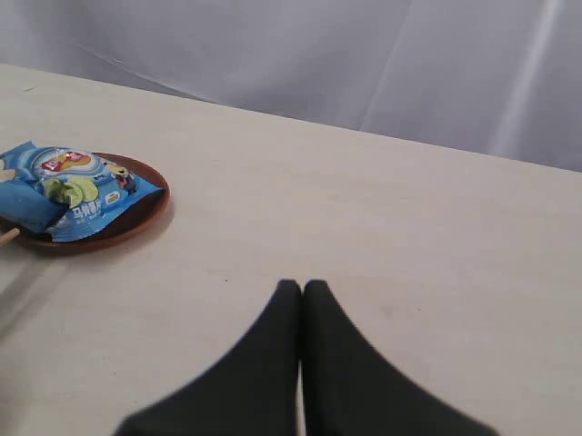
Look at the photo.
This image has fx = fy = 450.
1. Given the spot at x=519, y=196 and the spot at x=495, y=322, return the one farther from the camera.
The spot at x=519, y=196.
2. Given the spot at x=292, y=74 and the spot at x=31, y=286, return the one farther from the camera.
The spot at x=292, y=74.
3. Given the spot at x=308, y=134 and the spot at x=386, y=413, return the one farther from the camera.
The spot at x=308, y=134.
